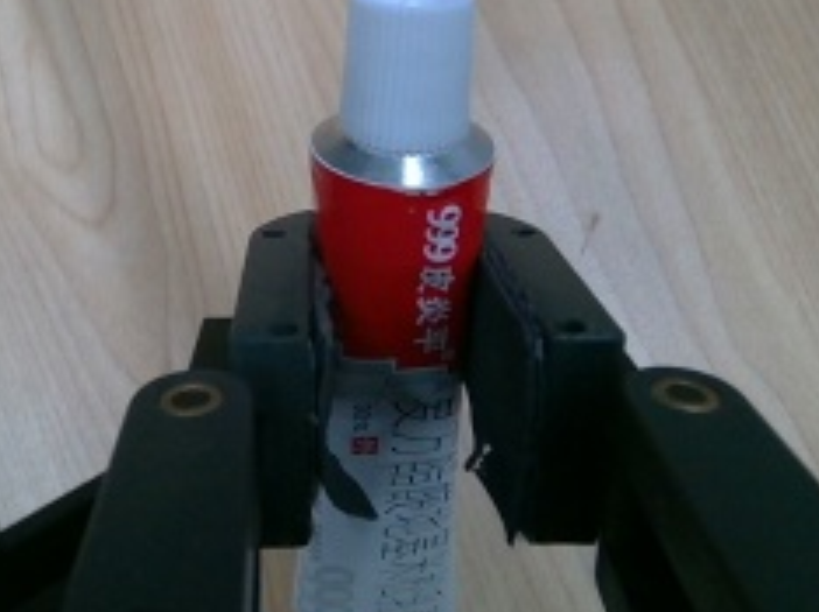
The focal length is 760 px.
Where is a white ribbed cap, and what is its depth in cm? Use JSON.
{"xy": [407, 54], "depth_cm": 8.2}
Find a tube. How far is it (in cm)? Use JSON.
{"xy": [404, 152], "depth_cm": 8.6}
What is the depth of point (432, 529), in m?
0.10
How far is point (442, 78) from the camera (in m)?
0.08
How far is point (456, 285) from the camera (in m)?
0.09
